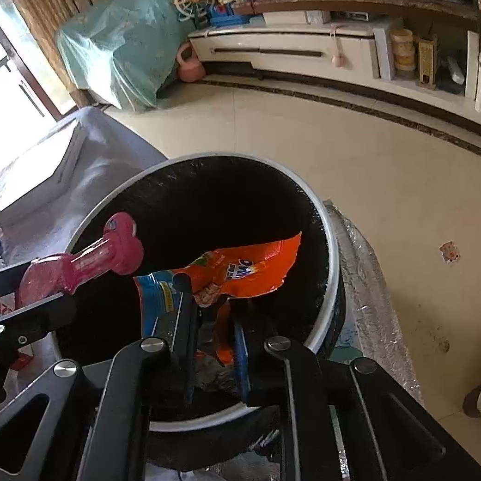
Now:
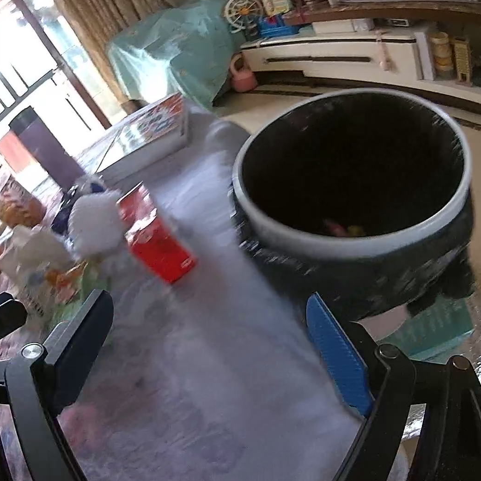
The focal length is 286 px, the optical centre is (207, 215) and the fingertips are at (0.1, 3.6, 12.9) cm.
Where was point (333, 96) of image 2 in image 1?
[195, 157]
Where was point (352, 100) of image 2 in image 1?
[218, 166]
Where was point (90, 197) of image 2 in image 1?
out of view
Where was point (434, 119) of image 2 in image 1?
[311, 210]
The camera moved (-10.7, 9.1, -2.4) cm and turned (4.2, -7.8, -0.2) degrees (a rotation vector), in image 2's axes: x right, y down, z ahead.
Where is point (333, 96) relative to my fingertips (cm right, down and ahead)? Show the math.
Match in image 1: (195, 157)
Lens distortion: too large to triangulate
Depth ≈ 24.7 cm
Right of the camera ≈ 12.6 cm
Down from the camera ≈ -11.9 cm
From the fingertips = (right, down, depth) - fingertips = (12.6, -11.9, 24.7) - (0.1, 3.6, 12.9) = (12.5, -15.5, 11.8) cm
If I closed now, would that point be between the fingertips? no
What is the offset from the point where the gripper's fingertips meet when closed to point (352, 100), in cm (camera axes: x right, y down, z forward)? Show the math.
Match in image 1: (218, 166)
Lens distortion: too large to triangulate
Depth ≈ 23.9 cm
Right of the camera ≈ 14.3 cm
Down from the camera ≈ -11.4 cm
From the fingertips = (right, down, depth) - fingertips = (14.3, -11.4, 23.9) - (0.1, 3.6, 12.9) = (14.2, -15.0, 11.0) cm
If I closed now, would that point be between the fingertips? no
